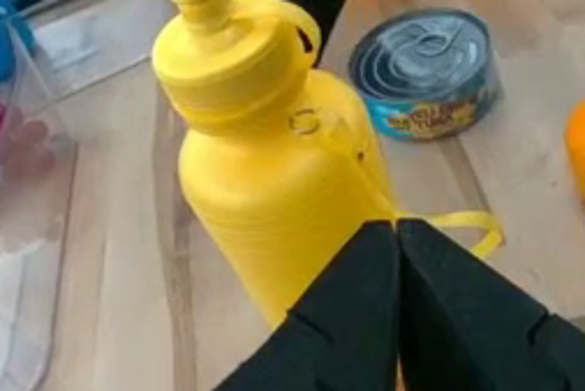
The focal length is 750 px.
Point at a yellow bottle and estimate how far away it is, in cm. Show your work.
Location: (283, 174)
Opposite edges: (180, 178), (344, 82)
Apparent span = √((344 - 180)² + (178 - 82)²) = 190 px
True span ≈ 6.6 cm
Depth = focal length × true span / apparent span = 750 × 6.6 / 190 = 26.1 cm
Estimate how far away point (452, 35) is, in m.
0.439
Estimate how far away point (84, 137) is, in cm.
54.2
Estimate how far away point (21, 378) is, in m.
0.395
